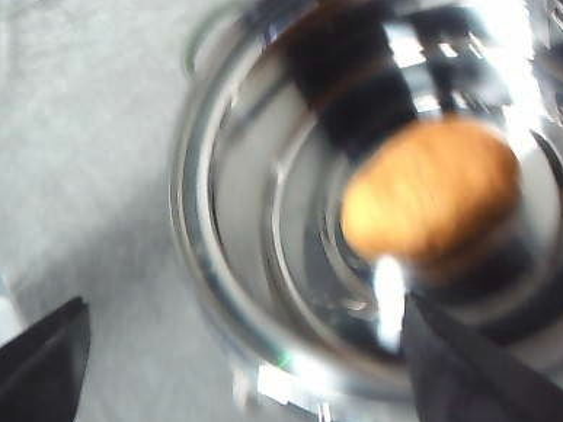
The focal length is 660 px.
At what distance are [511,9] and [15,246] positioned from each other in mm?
418

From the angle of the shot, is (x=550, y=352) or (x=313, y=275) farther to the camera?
(x=313, y=275)

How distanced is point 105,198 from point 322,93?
215 millimetres

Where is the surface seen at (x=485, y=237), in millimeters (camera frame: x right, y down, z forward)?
(108, 14, 361)

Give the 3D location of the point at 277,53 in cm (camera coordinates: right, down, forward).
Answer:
(-0.2, -8.9, 36.4)

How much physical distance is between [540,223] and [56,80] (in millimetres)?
437

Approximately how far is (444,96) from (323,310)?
0.14 meters

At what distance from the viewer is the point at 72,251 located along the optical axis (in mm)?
516

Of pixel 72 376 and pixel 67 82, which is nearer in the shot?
pixel 72 376

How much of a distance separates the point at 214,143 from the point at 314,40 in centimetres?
8.3

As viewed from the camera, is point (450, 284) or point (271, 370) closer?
point (271, 370)

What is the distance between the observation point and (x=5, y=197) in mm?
565

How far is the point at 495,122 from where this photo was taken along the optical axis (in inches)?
14.98

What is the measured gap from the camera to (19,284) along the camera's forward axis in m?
0.52

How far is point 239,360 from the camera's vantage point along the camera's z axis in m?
0.31

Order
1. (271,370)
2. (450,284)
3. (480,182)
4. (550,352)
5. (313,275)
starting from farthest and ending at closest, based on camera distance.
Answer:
(313,275)
(450,284)
(480,182)
(271,370)
(550,352)

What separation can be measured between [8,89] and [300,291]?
0.39m

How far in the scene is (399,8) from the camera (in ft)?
1.17

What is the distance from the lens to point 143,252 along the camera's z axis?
1.608 ft

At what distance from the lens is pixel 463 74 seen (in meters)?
0.38

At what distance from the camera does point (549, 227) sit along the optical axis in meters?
0.35

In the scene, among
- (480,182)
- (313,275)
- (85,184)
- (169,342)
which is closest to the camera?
(480,182)

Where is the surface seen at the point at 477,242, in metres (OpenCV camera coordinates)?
(0.105, 0.016, 0.362)
